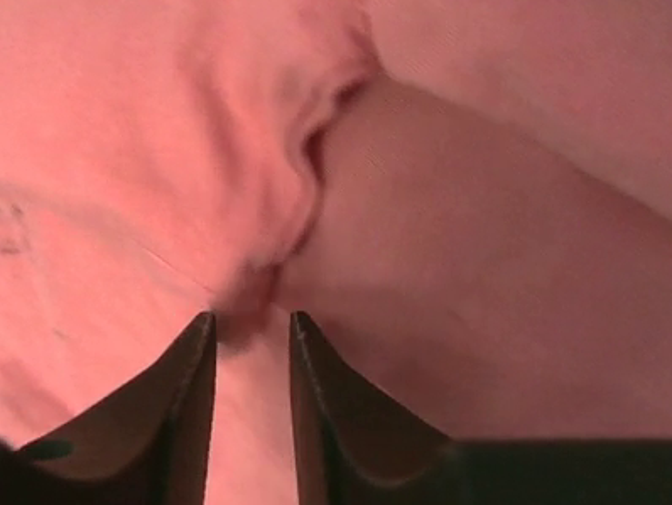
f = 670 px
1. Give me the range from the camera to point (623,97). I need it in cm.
10.5 centimetres
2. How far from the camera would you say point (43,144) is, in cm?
17.5 centimetres
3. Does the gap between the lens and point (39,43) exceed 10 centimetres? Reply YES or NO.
YES
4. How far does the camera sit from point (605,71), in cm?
10.5 centimetres
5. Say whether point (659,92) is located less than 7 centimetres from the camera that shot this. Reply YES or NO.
NO
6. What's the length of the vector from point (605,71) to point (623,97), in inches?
0.2 inches
